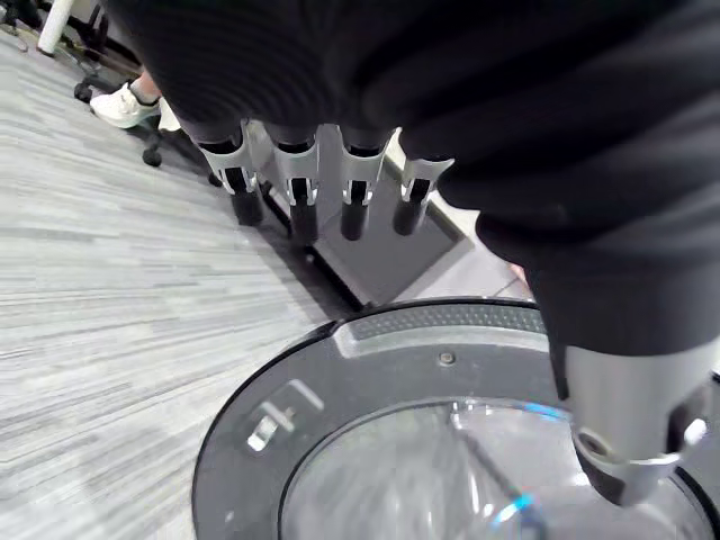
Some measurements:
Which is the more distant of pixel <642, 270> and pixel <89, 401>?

pixel <89, 401>

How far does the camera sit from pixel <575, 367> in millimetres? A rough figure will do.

76 mm

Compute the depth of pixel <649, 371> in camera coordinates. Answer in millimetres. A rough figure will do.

64 mm

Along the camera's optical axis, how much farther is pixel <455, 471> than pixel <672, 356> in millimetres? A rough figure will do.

136 mm

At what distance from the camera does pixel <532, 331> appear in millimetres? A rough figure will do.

216 mm

